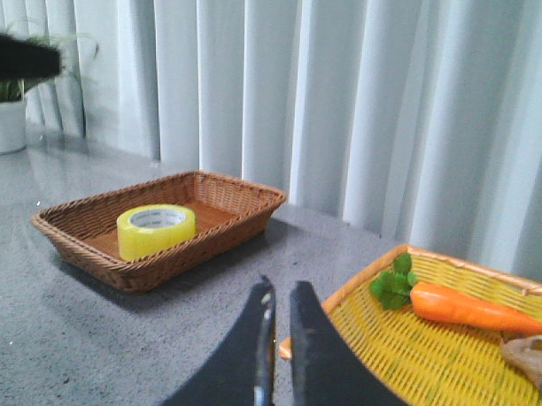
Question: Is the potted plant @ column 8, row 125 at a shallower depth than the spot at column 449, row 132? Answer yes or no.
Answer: No.

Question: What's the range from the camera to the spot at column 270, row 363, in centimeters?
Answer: 8.2 cm.

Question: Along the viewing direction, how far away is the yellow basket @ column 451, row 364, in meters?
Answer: 0.453 m.

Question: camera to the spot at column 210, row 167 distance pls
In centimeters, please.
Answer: 103.0 cm.

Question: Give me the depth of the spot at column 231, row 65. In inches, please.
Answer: 37.0 in.

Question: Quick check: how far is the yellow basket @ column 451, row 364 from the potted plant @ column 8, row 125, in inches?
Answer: 45.7 in.

